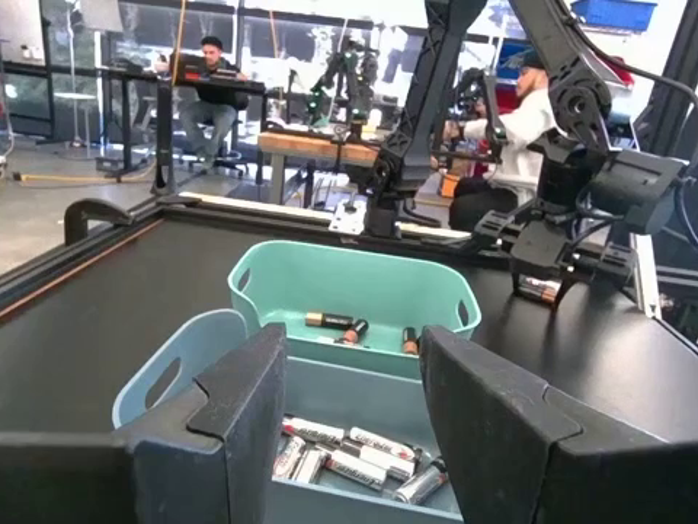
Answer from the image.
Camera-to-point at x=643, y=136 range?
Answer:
~76.1 centimeters
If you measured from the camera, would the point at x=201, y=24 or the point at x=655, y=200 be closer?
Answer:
The point at x=655, y=200
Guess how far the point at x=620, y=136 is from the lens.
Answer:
~52.4 centimeters
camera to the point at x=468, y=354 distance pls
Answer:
~8.9 centimeters
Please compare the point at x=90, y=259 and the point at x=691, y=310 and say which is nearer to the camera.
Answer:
The point at x=90, y=259
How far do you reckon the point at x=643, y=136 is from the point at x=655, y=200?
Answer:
~35.7 centimeters
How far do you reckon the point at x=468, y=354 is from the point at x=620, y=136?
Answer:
~53.2 centimeters
